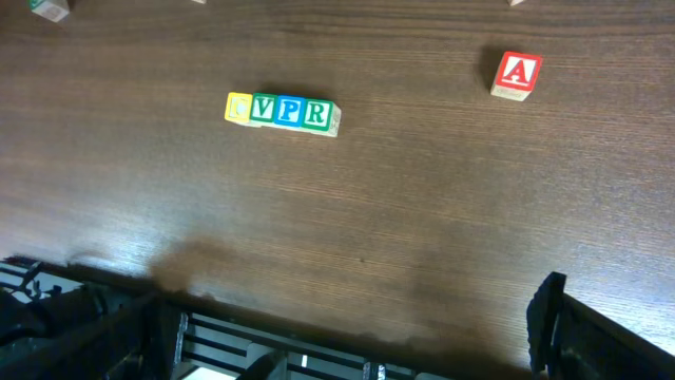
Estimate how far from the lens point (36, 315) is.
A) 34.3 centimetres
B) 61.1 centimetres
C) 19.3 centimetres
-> A) 34.3 centimetres
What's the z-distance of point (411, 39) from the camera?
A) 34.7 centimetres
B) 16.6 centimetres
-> A) 34.7 centimetres
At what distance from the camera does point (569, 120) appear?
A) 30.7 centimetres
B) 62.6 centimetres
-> A) 30.7 centimetres
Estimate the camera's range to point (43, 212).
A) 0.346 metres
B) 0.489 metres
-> B) 0.489 metres
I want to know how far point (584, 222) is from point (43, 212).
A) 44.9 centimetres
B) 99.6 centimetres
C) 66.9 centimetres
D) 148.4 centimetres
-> C) 66.9 centimetres
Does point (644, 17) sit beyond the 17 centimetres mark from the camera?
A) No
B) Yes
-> B) Yes
